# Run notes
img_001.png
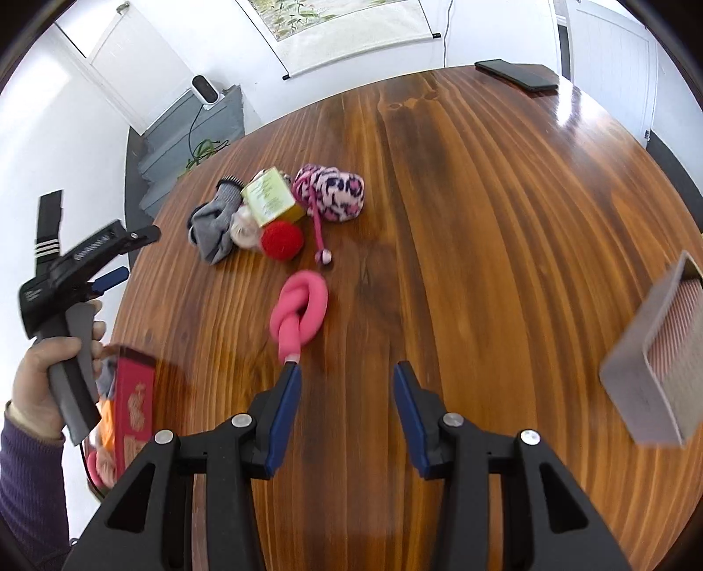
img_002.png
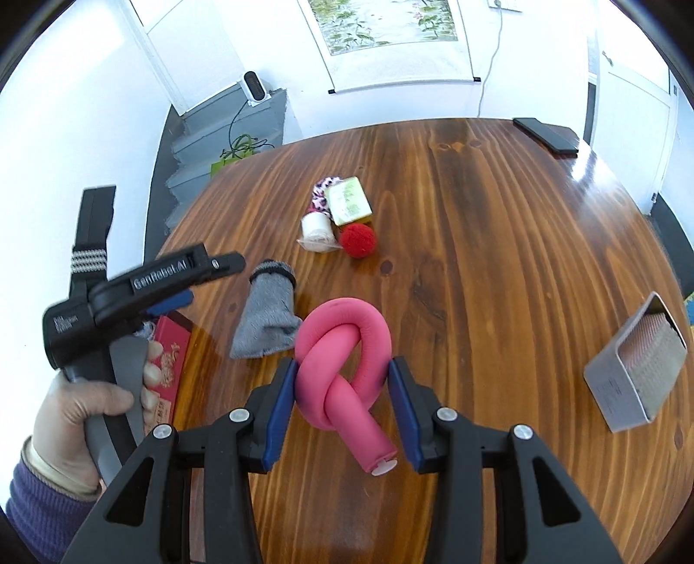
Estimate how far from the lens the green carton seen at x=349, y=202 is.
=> 306 millimetres.
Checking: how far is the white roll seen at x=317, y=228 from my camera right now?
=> 318 millimetres.
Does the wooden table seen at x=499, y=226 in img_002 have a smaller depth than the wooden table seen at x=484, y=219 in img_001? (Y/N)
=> N.
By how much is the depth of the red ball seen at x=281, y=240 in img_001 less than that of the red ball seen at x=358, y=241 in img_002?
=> 51 millimetres.
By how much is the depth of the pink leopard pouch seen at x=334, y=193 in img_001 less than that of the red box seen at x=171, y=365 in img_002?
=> 66 millimetres.
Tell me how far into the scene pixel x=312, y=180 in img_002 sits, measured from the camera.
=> 457 millimetres.
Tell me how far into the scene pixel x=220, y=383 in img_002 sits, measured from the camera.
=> 279 millimetres.
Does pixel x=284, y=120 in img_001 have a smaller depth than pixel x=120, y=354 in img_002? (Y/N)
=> N.
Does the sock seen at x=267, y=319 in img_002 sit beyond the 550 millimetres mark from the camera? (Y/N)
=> N.
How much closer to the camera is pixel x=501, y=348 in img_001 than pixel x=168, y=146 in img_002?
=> 1271 millimetres.
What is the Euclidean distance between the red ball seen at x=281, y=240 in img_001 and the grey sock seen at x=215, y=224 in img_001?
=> 95 millimetres.
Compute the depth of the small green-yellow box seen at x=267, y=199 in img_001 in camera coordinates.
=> 250 millimetres.
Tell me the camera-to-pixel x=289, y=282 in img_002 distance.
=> 293 millimetres.
